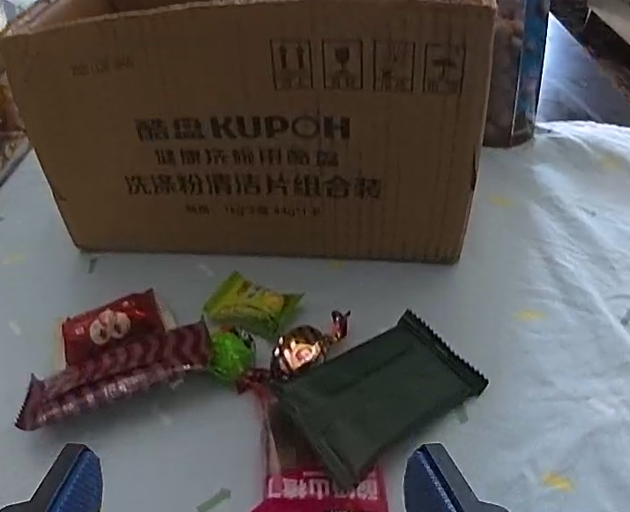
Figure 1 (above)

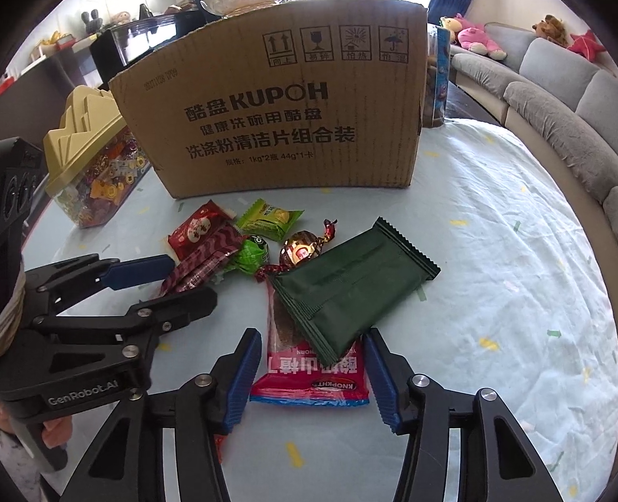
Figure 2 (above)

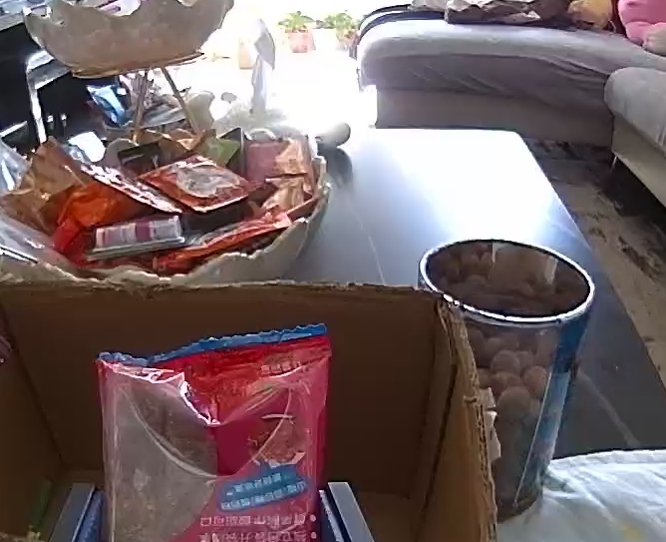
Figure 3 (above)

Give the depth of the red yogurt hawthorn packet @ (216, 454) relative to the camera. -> 115 millimeters
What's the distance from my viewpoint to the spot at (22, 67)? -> 1703 millimeters
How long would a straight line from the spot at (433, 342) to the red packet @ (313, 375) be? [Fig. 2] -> 68 millimeters
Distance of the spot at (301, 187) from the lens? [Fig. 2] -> 204 millimeters
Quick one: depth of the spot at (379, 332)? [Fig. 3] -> 284 millimeters
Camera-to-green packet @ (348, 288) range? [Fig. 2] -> 121 millimeters
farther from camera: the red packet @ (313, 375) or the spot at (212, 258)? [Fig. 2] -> the spot at (212, 258)
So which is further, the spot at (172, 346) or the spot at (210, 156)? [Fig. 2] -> the spot at (210, 156)
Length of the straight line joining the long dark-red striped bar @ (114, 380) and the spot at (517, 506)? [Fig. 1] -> 182 millimeters
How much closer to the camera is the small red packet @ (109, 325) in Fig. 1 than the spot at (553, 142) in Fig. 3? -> 1686 millimeters
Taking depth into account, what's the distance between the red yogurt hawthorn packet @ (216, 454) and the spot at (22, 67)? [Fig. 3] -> 1973 millimeters
